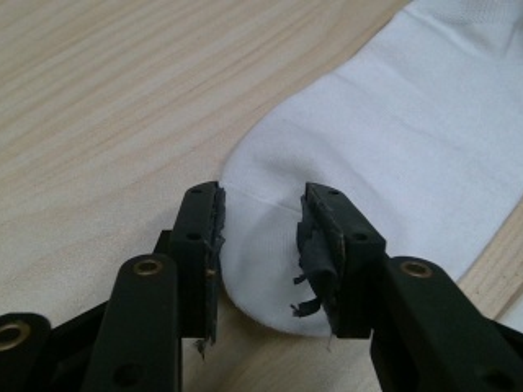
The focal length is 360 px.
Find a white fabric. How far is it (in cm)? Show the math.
Location: (430, 128)
Endpoints: (328, 73), (473, 259)
Span in pixels = √((473 - 328)² + (259 - 73)²) = 236 px
Actual span ≈ 8.4 cm
Distance = focal length × actual span / span in pixels = 360 × 8.4 / 236 = 12.8 cm
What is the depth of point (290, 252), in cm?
9.5
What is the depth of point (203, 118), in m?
0.133
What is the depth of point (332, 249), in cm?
7.8
